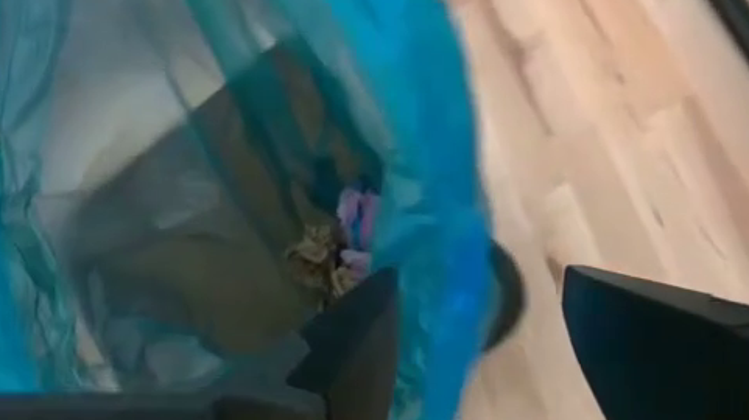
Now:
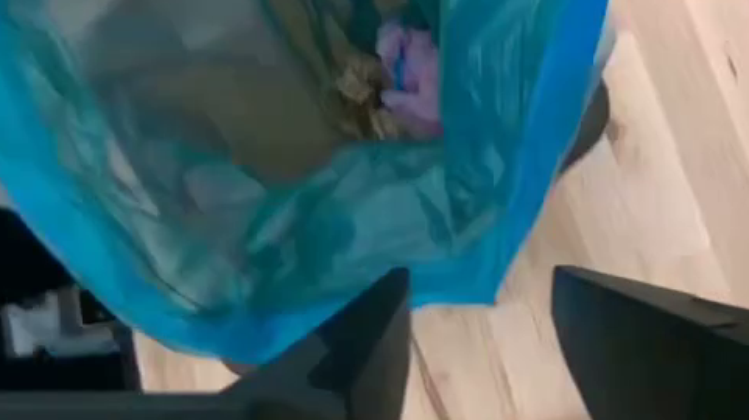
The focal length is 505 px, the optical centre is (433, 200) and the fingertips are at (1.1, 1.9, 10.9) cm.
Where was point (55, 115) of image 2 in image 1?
[30, 309]
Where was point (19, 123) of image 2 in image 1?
out of view
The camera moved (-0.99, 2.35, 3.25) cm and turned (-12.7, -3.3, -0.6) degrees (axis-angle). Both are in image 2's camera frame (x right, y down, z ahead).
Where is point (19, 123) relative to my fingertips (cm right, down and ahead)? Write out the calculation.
In image 1: out of view, so can't triangulate
Depth by eye ≈ 17.7 cm
Right of the camera ≈ -14.7 cm
Down from the camera ≈ -2.7 cm
Offset = (right, down, depth) - fingertips = (-14.7, -2.7, 17.7) - (1.1, 1.9, 10.9) = (-15.8, -4.6, 6.8) cm
Would closing now pinch that exact spot? no
